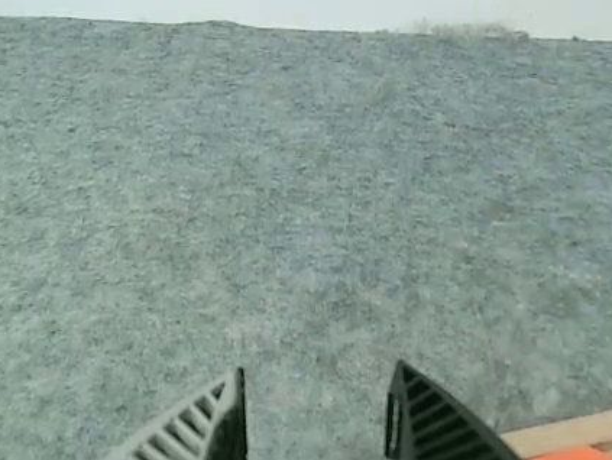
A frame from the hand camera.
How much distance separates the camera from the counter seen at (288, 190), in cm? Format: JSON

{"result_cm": 27.5}

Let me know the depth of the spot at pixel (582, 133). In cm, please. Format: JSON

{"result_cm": 31.4}

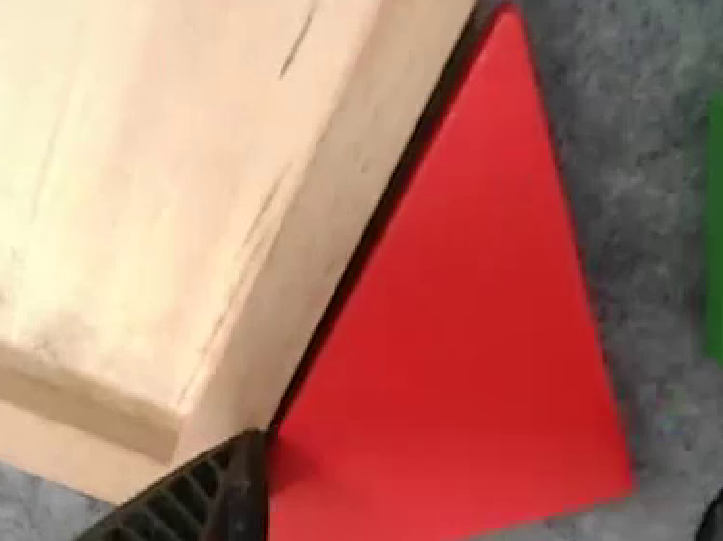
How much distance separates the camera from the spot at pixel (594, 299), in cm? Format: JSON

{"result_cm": 12.4}

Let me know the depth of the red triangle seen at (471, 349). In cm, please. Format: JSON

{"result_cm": 11.4}

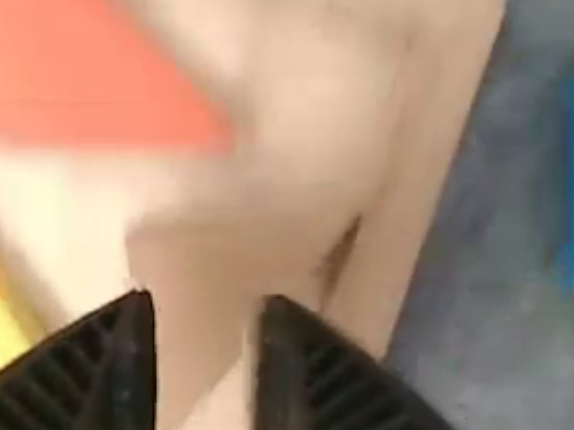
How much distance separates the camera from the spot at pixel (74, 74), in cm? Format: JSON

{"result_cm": 13.9}

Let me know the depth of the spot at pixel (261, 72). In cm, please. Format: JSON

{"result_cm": 14.5}

